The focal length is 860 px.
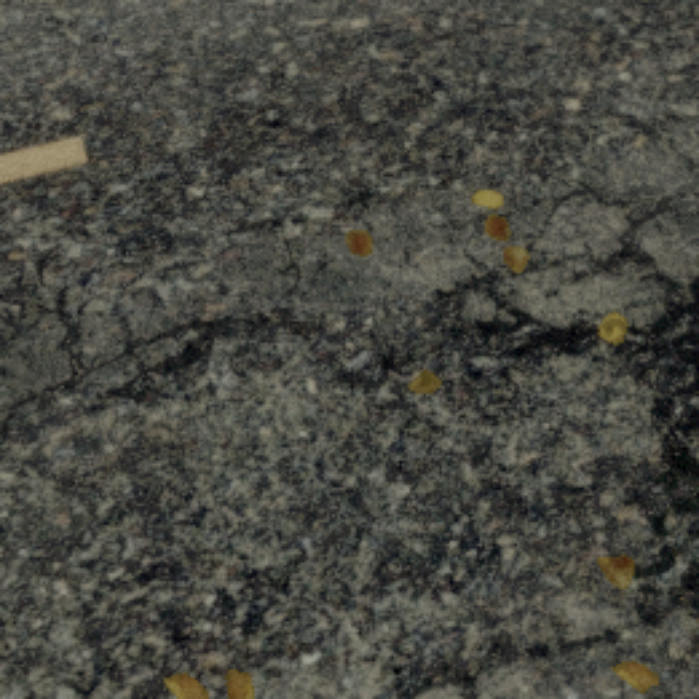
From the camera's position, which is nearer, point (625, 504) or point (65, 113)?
point (625, 504)

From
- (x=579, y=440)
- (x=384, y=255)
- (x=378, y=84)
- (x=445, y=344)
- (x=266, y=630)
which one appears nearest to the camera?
(x=266, y=630)

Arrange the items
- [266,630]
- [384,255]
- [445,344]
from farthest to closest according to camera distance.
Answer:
[384,255]
[445,344]
[266,630]

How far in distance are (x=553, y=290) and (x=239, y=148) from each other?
1662mm

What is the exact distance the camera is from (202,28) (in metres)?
4.73

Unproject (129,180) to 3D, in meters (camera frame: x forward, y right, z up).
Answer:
(4.23, -0.96, 0.78)

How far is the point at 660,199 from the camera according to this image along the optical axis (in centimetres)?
398

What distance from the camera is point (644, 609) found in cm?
312

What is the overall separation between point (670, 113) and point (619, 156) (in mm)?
438

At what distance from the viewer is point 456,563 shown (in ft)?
10.7

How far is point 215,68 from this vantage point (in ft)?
15.0

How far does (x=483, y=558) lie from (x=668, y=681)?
814mm

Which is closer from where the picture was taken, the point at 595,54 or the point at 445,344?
the point at 445,344

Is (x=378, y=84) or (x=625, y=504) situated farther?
(x=378, y=84)

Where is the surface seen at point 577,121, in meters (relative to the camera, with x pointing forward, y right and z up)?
(4.25, 1.19, 1.18)

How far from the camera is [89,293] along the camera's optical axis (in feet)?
12.9

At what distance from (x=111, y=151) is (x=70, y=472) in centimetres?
160

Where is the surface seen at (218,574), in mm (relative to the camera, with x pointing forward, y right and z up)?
(3327, -443, -821)

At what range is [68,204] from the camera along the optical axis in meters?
4.18

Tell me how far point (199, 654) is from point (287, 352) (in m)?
1.21

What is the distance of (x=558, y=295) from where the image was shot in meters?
3.77

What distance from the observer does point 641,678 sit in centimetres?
301

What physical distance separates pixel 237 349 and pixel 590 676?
6.30 feet
